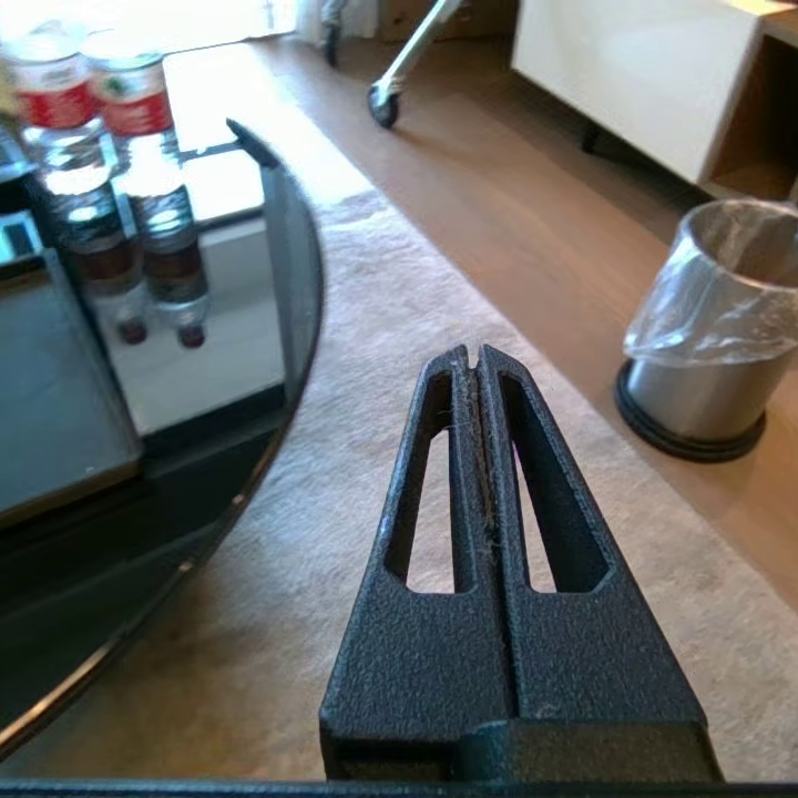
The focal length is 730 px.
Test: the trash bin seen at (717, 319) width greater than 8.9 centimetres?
yes
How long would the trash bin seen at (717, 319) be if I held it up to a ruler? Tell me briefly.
Around 36.6 centimetres long.
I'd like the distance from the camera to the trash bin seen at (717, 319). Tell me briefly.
86.3 centimetres, roughly.
